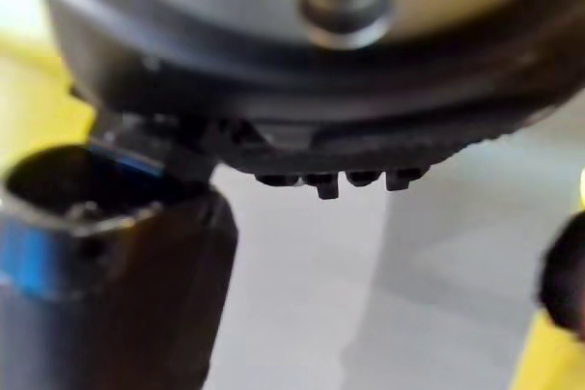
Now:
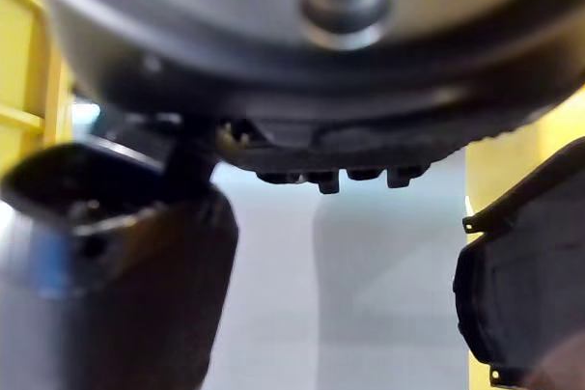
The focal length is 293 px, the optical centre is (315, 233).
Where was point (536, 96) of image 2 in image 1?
on the gripper
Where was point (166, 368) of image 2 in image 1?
on the gripper
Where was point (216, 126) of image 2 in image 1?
on the gripper
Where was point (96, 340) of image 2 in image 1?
on the gripper
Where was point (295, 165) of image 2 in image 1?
on the gripper
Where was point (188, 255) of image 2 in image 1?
on the gripper
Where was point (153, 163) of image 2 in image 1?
on the gripper
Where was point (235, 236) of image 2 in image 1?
on the gripper
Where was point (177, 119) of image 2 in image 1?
on the gripper
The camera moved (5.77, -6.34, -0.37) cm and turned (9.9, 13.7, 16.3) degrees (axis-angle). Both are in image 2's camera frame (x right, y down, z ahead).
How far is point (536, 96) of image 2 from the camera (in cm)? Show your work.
Match in image 1: it moves with the camera, so can't triangulate
Depth by eye ≈ 5.0 cm
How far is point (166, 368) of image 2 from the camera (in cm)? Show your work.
Match in image 1: it moves with the camera, so can't triangulate
Depth by eye ≈ 6.1 cm
